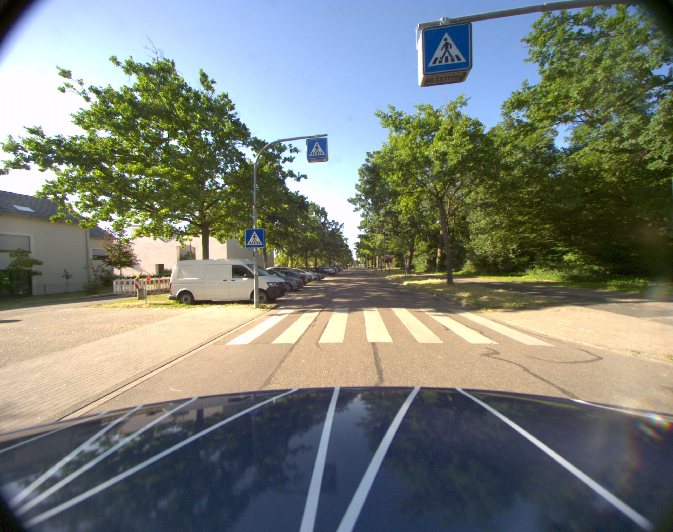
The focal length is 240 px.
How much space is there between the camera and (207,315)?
8695 millimetres

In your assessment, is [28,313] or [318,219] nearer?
[28,313]

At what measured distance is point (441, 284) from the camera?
1698cm

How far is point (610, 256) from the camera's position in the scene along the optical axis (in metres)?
12.6

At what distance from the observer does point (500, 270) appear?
23086mm

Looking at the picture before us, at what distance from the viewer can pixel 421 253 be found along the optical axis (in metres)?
37.3

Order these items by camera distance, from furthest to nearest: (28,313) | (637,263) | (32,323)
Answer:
(637,263) → (28,313) → (32,323)

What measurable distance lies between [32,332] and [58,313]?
13.1 ft

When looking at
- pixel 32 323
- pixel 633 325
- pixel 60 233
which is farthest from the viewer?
pixel 60 233

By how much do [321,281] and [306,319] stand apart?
1966 centimetres

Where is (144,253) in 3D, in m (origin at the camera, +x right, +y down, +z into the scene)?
(-37.40, -2.98, 45.68)

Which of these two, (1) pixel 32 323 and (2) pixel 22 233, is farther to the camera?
(2) pixel 22 233

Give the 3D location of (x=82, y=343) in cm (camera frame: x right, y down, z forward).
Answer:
(-635, 187, 588)

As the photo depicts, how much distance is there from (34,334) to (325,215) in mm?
57288

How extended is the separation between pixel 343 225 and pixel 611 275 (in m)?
49.6

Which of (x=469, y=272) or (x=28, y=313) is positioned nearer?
(x=28, y=313)

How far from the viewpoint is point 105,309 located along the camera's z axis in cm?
1058

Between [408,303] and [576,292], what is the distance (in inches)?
306

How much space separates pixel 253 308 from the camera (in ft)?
32.0

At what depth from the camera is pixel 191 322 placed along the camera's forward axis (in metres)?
7.74

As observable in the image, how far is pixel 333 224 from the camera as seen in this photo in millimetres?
62501

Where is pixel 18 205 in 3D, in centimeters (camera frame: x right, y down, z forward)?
(-2842, -557, 2103)

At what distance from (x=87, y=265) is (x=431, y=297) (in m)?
32.9
